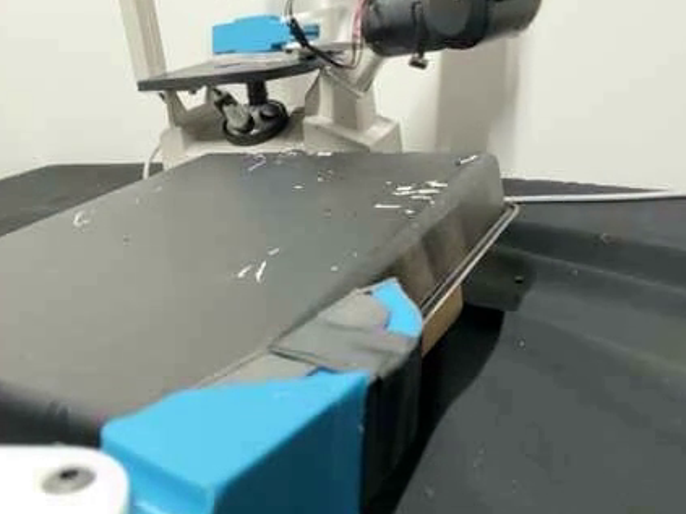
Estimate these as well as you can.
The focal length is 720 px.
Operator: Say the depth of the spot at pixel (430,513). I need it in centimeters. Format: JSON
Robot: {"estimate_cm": 36}
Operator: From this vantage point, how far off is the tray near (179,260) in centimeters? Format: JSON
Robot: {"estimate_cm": 38}
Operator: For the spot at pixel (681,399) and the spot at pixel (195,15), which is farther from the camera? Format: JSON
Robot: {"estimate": "spot at pixel (195,15)"}
